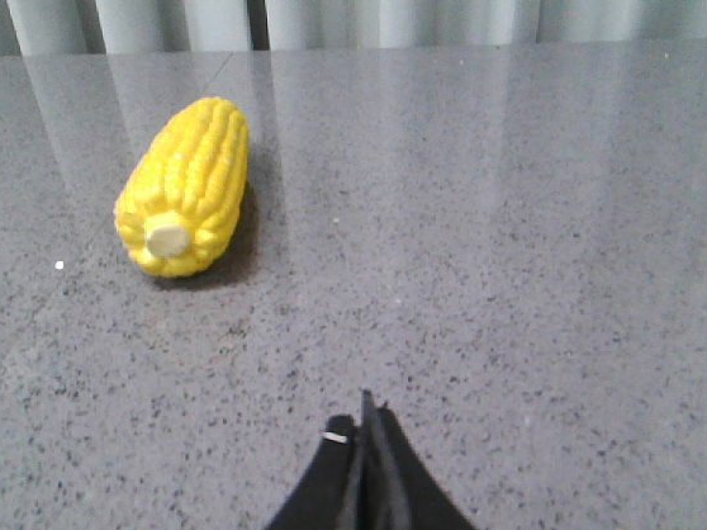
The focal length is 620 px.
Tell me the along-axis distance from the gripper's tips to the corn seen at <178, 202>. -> 146 mm
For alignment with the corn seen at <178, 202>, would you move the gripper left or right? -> left
